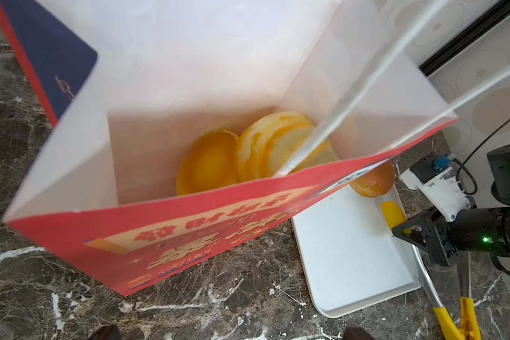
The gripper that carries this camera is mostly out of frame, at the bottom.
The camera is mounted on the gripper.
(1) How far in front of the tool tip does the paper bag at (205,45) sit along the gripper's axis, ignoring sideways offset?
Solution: 10.9 cm
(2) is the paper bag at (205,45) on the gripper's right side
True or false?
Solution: false
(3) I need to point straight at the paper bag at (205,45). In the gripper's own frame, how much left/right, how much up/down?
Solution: left by 1.6 cm and up by 10.5 cm
